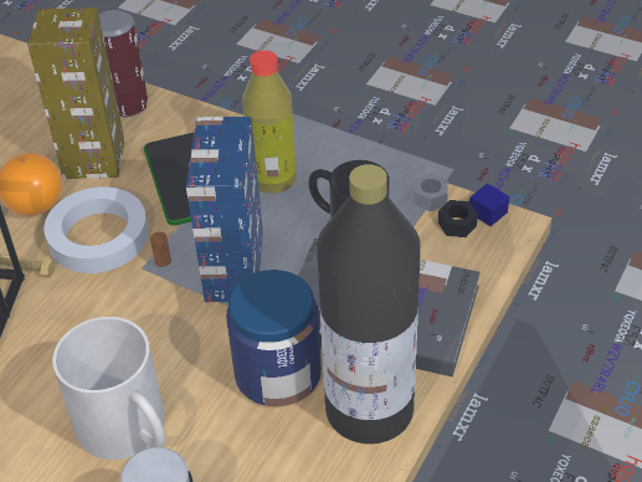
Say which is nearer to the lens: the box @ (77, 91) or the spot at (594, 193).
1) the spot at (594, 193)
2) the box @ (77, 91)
2
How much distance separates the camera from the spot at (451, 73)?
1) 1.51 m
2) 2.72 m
2
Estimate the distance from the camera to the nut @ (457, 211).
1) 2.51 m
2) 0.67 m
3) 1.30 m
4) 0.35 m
3
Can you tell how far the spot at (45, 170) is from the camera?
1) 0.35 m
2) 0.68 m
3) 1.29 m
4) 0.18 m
3
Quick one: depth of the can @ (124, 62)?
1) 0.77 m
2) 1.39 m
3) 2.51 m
2
